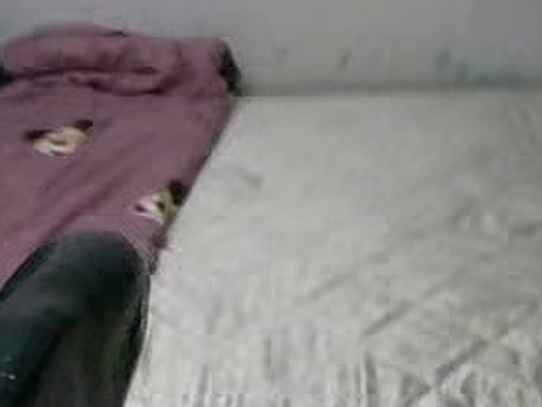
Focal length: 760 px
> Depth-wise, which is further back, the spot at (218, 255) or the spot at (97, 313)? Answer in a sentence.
Of the spot at (218, 255) and the spot at (97, 313), the one with the larger depth is the spot at (218, 255).
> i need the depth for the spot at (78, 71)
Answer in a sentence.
The estimated depth of the spot at (78, 71) from the camera is 1.34 meters.
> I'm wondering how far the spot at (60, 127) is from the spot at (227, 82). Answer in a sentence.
The distance from the spot at (227, 82) to the spot at (60, 127) is 0.29 meters.
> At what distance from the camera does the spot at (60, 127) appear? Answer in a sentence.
From the lens, the spot at (60, 127) is about 1.22 meters away.
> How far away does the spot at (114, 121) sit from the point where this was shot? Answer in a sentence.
The camera's distance to the spot at (114, 121) comes out to 1.23 meters.
